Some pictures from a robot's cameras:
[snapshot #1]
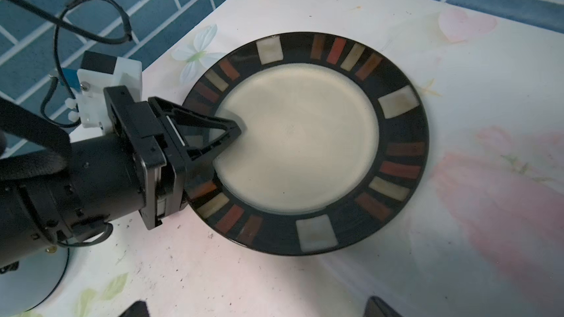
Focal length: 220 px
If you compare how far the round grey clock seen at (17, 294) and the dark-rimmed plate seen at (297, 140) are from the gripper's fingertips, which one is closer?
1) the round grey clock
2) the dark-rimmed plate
2
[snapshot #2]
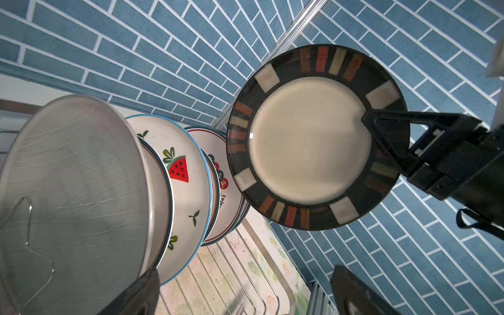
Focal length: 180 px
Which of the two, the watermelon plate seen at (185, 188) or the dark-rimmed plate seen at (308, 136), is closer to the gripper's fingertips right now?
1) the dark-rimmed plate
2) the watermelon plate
2
